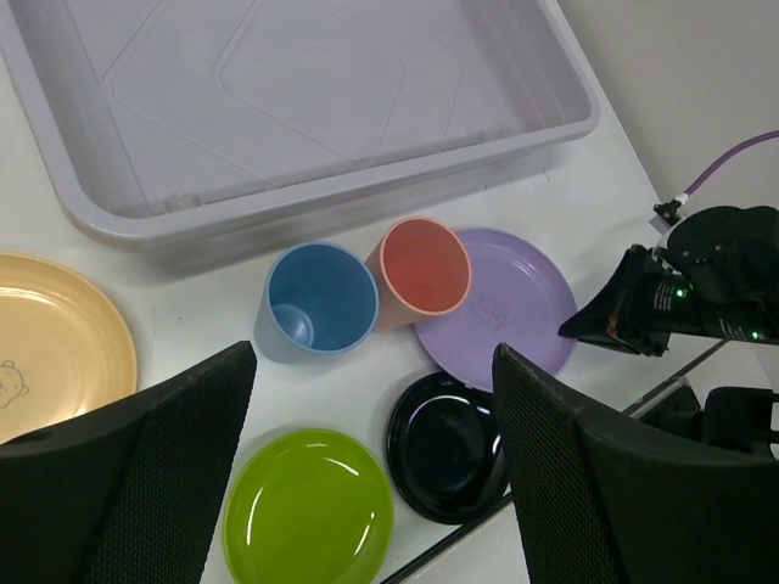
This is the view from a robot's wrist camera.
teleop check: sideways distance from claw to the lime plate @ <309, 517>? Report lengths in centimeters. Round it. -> Roughly 6 cm to the left for the lime plate @ <309, 517>.
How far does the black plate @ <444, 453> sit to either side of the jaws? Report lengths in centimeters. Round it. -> Looks like 6 cm to the right.
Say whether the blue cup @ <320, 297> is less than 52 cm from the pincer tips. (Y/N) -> Y
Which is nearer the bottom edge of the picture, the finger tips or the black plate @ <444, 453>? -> The black plate @ <444, 453> is nearer the bottom of the picture than the finger tips.
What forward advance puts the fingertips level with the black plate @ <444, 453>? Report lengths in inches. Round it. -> 4 in in the pointing direction.
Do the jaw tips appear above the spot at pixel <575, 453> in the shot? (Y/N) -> Y.
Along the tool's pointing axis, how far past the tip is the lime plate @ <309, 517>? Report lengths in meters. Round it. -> Roughly 0.03 m ahead of the tips.
